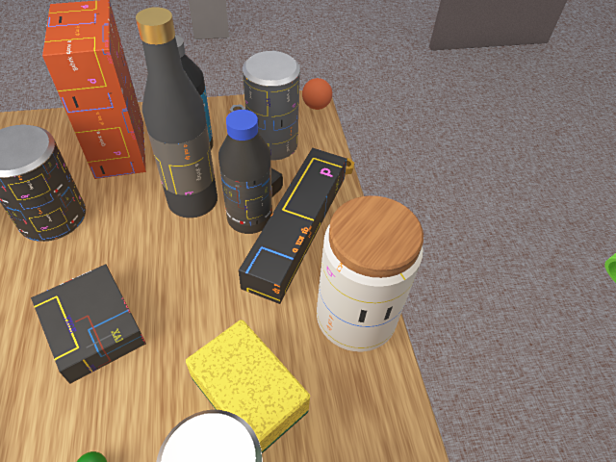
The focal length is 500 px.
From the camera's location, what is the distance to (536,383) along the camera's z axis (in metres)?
1.335

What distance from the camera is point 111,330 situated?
46.3 cm

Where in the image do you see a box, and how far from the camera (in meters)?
[293, 226], 0.537 meters

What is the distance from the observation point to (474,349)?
1388 mm

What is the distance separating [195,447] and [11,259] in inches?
13.88

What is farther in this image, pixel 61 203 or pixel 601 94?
pixel 601 94

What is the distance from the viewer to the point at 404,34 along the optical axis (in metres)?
2.376

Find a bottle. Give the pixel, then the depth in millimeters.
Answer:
(245,173), 499 millimeters

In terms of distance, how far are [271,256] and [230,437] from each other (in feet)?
0.718

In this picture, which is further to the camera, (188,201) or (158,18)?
(188,201)

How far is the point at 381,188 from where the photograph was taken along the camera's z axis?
1.753 meters

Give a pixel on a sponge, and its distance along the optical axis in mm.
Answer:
[249, 383], 427 mm

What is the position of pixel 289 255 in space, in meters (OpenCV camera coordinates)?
(-0.019, 0.025, 0.513)

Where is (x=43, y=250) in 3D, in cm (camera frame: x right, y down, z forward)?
(-29.0, 2.2, 55.0)

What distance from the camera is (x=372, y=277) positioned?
0.391 m

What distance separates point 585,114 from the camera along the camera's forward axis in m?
2.055

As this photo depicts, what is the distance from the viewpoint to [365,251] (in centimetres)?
38.7

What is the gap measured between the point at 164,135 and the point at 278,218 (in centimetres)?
14.5

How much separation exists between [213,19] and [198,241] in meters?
1.922

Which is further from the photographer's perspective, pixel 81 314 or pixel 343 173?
pixel 343 173
